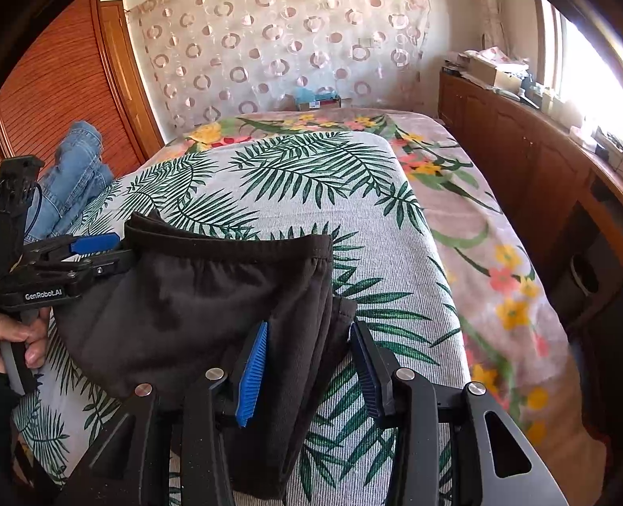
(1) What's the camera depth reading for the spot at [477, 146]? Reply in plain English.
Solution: It's 1171 millimeters away.
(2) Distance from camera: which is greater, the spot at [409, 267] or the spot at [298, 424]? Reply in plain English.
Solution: The spot at [409, 267] is the more distant one.
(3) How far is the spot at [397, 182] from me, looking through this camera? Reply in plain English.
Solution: About 216 millimeters from the camera.
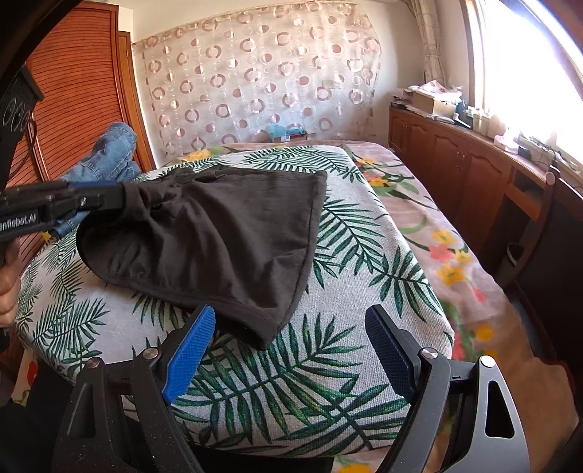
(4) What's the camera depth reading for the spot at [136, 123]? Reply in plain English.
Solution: It's 1558 millimeters away.
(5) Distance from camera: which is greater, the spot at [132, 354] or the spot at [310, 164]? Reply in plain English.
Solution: The spot at [310, 164] is the more distant one.
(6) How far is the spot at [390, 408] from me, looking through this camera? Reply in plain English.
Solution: About 90 millimeters from the camera.
